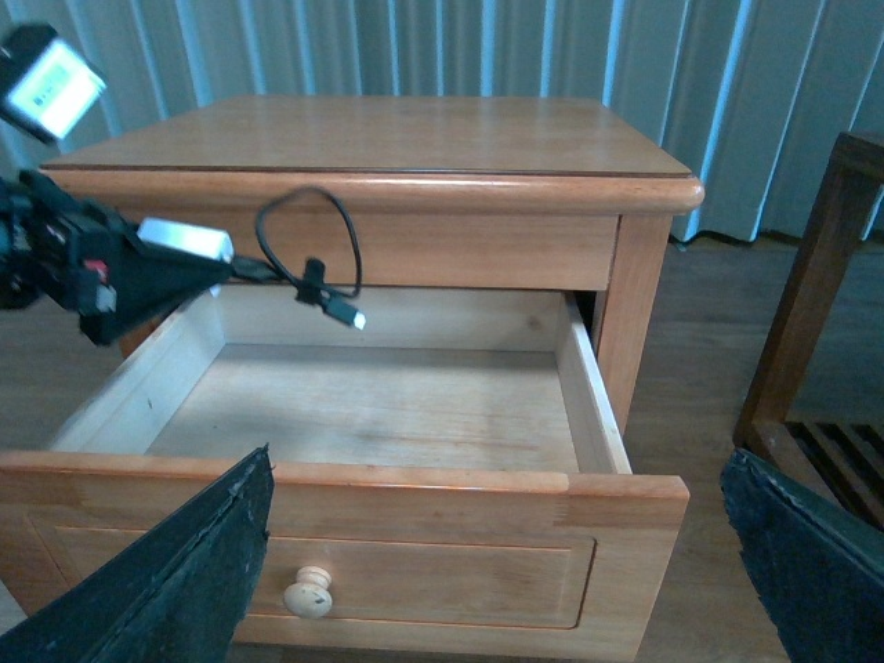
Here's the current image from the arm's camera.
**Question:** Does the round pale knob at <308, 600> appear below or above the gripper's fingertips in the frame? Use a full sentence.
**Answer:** The round pale knob at <308, 600> appears below the gripper's fingertips in the frame.

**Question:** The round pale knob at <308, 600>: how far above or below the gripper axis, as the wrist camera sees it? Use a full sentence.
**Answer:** In gripper coordinates, the vertical delta from the gripper's pointing axis to the round pale knob at <308, 600> is 7.2 in down.

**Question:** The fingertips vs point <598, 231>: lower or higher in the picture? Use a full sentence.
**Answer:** The fingertips are lower in the picture.

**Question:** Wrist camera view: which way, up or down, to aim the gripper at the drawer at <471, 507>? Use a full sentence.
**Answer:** From the wrist cam's viewpoint, getting the tool on the drawer at <471, 507> means going down.

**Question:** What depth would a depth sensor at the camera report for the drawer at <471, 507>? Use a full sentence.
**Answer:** The distance between the camera and the drawer at <471, 507> comes out to 10.3 in.

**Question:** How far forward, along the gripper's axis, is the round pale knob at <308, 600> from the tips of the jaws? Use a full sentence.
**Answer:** Ignoring sideways offset, the round pale knob at <308, 600> is ahead of the fingertips along the gripper's axis by 3.8 in.

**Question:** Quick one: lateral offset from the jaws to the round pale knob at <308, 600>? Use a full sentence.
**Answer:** Taken left-right from the claw, the round pale knob at <308, 600> is located 3.0 in left.

